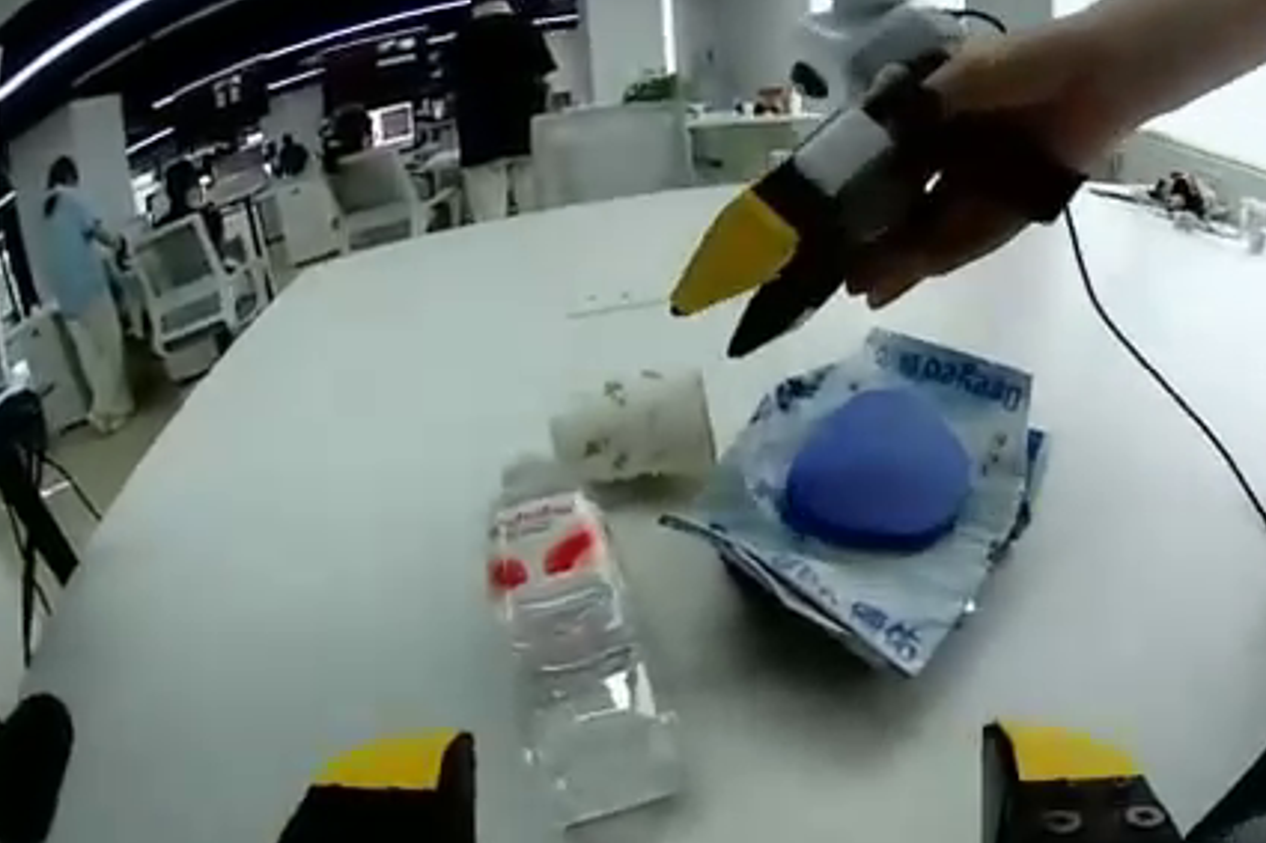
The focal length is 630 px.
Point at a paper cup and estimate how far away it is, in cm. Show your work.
Location: (633, 427)
Opposite edges: (551, 431), (706, 420)
Apparent span = √((706 - 551)² + (431 - 420)²) = 155 px
Physical span ≈ 7.8 cm
Depth = focal length × physical span / apparent span = 630 × 7.8 / 155 = 31.7 cm
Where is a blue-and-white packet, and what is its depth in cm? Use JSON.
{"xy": [892, 606], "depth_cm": 21.5}
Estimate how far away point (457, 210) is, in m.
2.703
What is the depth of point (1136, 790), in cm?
7.4
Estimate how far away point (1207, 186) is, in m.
1.173
